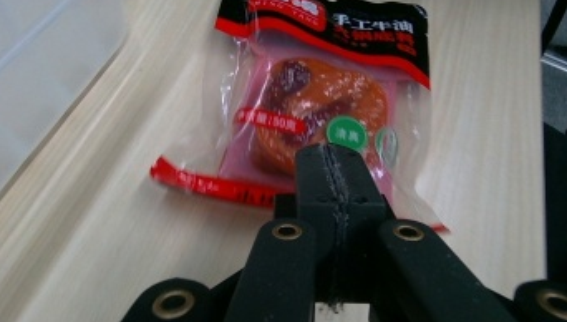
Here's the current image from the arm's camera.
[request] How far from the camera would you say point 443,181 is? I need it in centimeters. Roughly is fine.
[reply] From where the picture was taken, point 443,181 is about 17 cm away.
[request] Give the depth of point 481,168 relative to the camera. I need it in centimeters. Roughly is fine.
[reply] Point 481,168 has a depth from the camera of 18 cm.
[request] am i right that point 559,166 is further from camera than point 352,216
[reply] yep
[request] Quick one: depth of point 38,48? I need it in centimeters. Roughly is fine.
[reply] In camera coordinates, point 38,48 has a depth of 12 cm.
